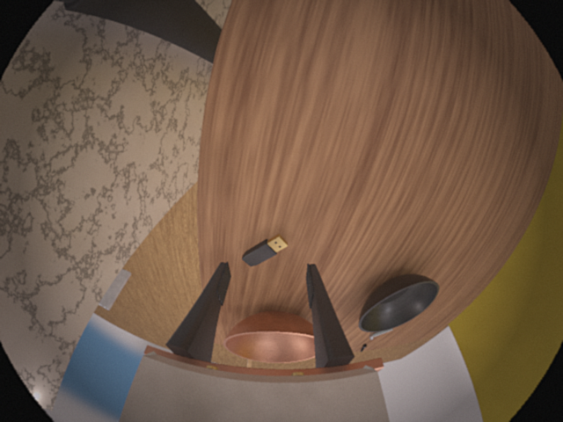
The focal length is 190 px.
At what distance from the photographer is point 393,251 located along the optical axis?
168mm

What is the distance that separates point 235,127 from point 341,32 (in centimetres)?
9.5

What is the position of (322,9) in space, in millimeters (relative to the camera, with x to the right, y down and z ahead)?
(26, -126, 71)

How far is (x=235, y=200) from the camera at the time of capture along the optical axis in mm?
141

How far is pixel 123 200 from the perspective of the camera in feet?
1.158

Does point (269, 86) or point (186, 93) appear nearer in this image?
point (269, 86)

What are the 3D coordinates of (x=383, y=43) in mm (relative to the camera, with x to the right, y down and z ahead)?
(67, -110, 80)

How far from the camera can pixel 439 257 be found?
0.177m

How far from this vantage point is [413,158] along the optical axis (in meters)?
0.121

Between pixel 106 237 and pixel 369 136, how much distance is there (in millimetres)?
500

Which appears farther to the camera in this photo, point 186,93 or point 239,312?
point 186,93

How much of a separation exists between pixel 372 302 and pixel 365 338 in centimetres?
20.0

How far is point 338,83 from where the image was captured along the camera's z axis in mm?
98

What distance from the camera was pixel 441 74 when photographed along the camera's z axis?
8.3 cm

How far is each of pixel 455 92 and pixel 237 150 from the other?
181mm

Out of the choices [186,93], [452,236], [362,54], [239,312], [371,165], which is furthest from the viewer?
[186,93]

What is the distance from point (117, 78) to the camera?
0.209 m

